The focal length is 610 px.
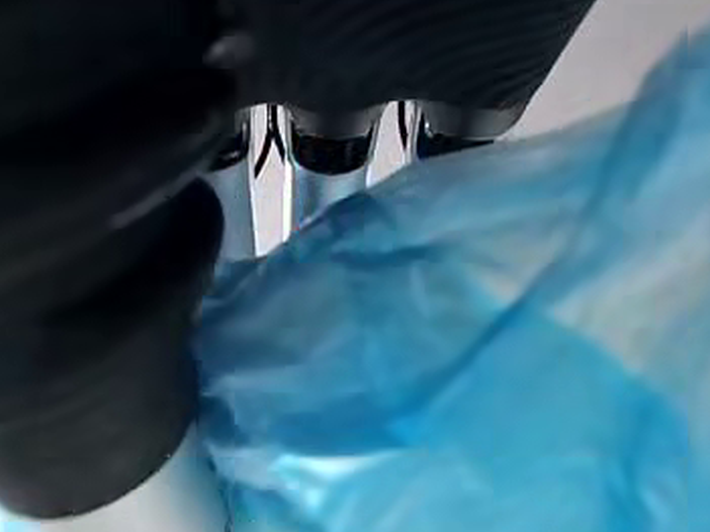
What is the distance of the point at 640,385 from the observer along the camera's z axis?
93 mm

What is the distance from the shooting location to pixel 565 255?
94 millimetres

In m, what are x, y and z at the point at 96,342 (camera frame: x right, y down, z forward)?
(-0.026, 0.008, 0.058)

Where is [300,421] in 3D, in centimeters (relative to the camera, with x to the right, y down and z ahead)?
(-0.8, 2.3, 9.0)

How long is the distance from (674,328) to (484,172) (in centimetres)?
3.5

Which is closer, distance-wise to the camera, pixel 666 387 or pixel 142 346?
pixel 142 346

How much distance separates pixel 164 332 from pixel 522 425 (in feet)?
0.180

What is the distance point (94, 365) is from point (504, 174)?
2.61 inches

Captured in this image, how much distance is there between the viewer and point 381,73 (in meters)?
0.076

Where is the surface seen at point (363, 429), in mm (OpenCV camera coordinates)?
(1, 24, 90)

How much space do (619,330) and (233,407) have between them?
5.8 centimetres

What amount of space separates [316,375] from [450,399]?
0.020 m

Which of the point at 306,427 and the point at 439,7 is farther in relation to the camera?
the point at 306,427

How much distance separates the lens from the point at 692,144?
3.71 inches

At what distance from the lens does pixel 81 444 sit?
67mm

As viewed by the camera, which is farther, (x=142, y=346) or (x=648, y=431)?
(x=648, y=431)

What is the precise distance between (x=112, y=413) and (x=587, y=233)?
2.75 inches

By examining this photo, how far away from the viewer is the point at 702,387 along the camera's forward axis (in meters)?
0.092

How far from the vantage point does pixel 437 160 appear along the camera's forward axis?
104 millimetres

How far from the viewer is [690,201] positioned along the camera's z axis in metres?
0.093

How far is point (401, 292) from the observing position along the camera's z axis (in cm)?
9.5
